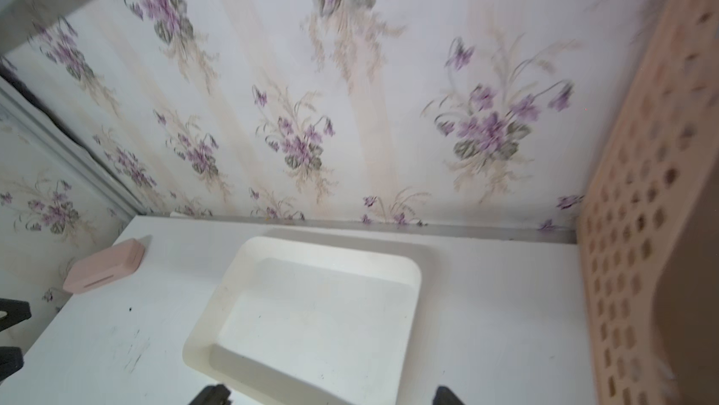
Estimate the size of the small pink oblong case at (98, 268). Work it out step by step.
Real size ≈ 17.1 cm
Opposite edges: (63, 284), (144, 250)
Apparent size = √((144 - 63)² + (284 - 250)²) = 88 px
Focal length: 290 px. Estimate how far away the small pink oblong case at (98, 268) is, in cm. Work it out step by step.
Distance = focal length × real size / apparent size = 290 × 17.1 / 88 = 56.4 cm
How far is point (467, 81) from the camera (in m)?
0.26
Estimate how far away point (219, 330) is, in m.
0.41
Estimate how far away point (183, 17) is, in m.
0.31
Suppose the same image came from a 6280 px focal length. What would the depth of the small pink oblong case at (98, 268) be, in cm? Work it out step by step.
Distance = focal length × real size / apparent size = 6280 × 17.1 / 88 = 1220.3 cm
